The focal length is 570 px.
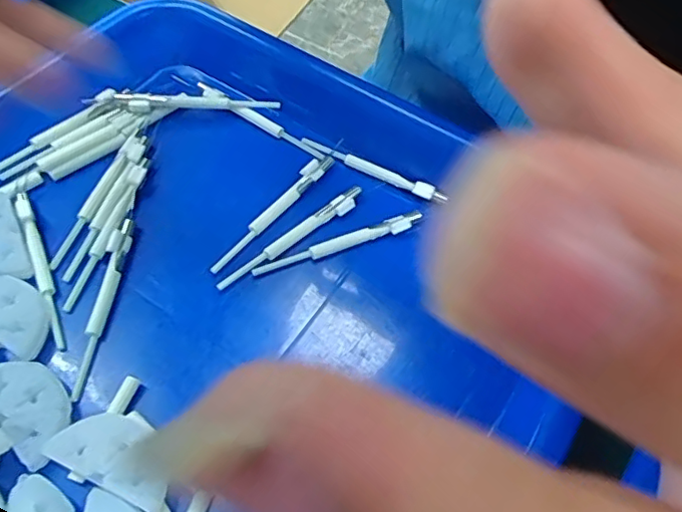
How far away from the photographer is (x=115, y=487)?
0.17 metres

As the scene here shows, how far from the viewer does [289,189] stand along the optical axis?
23.7 cm

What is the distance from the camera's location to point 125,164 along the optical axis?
23.9 centimetres

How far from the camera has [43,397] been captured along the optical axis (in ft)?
0.62

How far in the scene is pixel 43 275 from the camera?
21.6cm

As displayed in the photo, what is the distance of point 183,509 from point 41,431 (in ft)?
0.17

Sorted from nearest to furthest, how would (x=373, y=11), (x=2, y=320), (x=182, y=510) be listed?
(x=182, y=510), (x=2, y=320), (x=373, y=11)

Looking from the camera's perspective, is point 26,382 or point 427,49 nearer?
point 26,382

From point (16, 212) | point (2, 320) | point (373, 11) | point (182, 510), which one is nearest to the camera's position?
point (182, 510)

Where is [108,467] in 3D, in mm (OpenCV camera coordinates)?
(-67, 62, 172)

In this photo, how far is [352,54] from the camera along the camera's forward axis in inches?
52.27

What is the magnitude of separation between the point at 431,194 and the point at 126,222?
0.398 ft

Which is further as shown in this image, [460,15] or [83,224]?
[83,224]

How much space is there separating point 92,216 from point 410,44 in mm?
142

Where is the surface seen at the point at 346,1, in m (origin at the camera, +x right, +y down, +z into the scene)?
(0.016, -0.624, 1.392)

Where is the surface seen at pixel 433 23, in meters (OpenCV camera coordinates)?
(0.034, -0.084, 0.203)

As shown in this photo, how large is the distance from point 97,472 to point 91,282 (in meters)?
0.07

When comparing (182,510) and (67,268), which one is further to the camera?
(67,268)

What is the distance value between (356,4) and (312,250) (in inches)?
52.18

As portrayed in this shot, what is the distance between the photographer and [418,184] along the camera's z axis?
0.24 m

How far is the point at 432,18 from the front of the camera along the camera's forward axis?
20.2cm

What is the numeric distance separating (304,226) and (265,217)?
0.02m

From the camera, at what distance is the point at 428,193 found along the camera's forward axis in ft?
0.77
